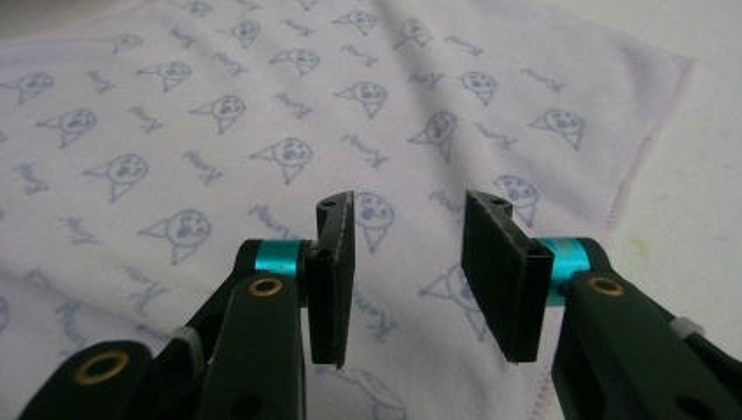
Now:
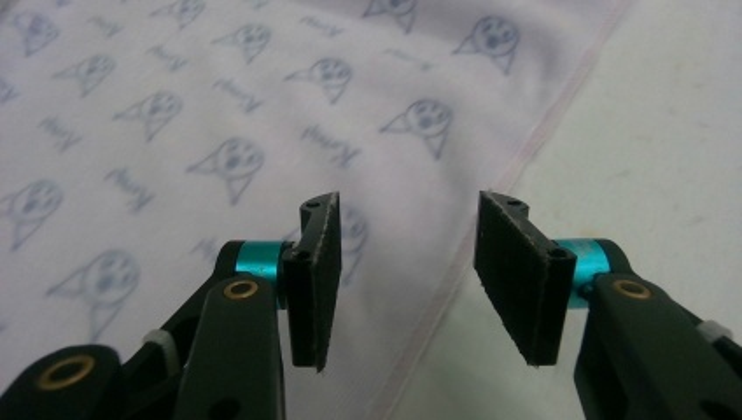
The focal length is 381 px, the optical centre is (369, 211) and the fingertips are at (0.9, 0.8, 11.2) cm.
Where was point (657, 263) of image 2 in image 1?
[690, 267]
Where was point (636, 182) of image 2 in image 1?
[673, 204]
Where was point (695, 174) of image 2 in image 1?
[721, 203]
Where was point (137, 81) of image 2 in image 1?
[209, 86]
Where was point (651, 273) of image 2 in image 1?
[685, 275]
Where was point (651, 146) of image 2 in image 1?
[685, 178]
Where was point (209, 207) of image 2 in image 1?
[267, 185]
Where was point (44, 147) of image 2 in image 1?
[132, 128]
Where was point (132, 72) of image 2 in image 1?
[205, 79]
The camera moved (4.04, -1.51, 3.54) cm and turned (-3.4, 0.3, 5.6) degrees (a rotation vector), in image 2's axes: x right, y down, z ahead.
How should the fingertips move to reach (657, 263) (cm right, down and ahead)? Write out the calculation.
Same point in image 1: (690, 267)
Lens distortion: small
Without the rotation = (690, 267) rotated by (3.4, -0.3, -5.6) degrees = (688, 213)
Parallax in y = 213 - 263 = -50 px
Pixels from centre = 213 - 211 = 2 px
Depth = (focal length * move down - pixels from centre * move ahead) / parallax = (381 * (-1.51) - 2 * 3.54) / (-50) = (-575.31 - 7.08) / (-50) = -582.39 / (-50) = 11.6 cm
Right of the camera = (x - centre x) * depth / focal length = (657 - 369) * 11.6 / 381 = 8.8 cm
Down from the camera = (y - centre y) * depth / focal length = (263 - 211) * 11.6 / 381 = 1.6 cm
From the fingertips = (right, down, depth) - fingertips = (8.8, 1.6, 11.6) - (0.9, 0.8, 11.2) = (7.9, 0.8, 0.4) cm
Between the fingers? no
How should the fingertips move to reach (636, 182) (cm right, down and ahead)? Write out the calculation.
Same point in image 1: (673, 204)
Lens distortion: small, but the parallax is too slight for a reliable depth
Depth by eye ≈ 13.7 cm
Right of the camera = (x - centre x) * depth / focal length = (636 - 369) * 13.7 / 381 = 9.6 cm
Down from the camera = (y - centre y) * depth / focal length = (182 - 211) * 13.7 / 381 = -1.0 cm
From the fingertips = (right, down, depth) - fingertips = (9.6, -1.0, 13.7) - (0.9, 0.8, 11.2) = (8.7, -1.8, 2.5) cm
Between the fingers? no
